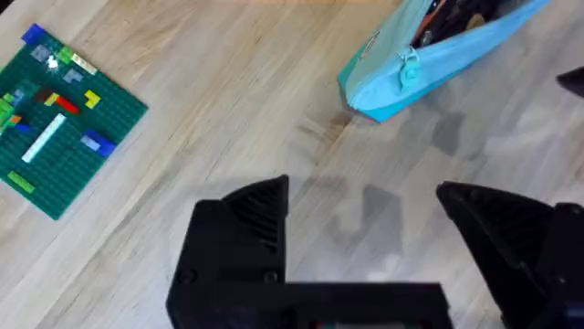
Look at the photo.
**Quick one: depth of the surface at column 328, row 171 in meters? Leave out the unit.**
0.38

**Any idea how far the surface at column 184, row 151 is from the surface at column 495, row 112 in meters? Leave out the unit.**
0.37

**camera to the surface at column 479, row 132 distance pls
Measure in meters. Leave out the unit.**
0.39

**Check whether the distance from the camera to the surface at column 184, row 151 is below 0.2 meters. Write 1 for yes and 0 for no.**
0

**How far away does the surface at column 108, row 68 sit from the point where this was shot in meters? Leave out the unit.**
0.39

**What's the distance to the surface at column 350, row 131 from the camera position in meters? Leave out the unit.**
0.39

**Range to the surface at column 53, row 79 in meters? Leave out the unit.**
0.39

